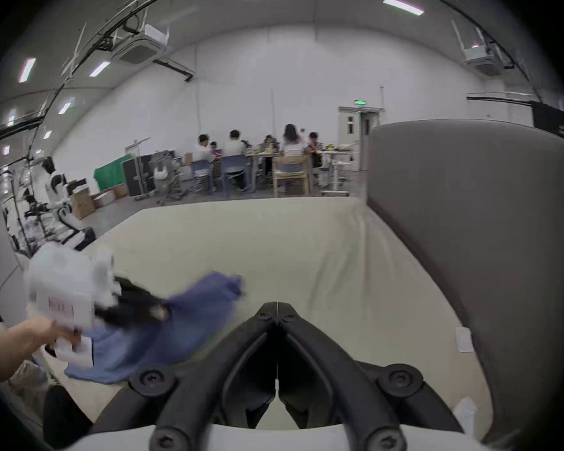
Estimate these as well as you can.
In this image, the depth of the surface at (373, 248) is roughly 2.2 ft.
Looking at the surface at (234, 161) and the surface at (133, 132), what sits nearer the lens is the surface at (234, 161).
The surface at (131, 172) lies at roughly 12.9 ft from the camera.
In this image, the depth of the surface at (184, 111) is roughly 16.5 ft.
